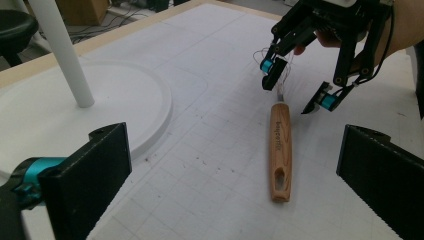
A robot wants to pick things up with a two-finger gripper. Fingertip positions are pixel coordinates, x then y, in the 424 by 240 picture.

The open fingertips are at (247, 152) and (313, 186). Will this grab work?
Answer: Yes

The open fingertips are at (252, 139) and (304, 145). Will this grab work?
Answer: Yes

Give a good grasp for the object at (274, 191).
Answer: [[258, 146], [298, 154]]

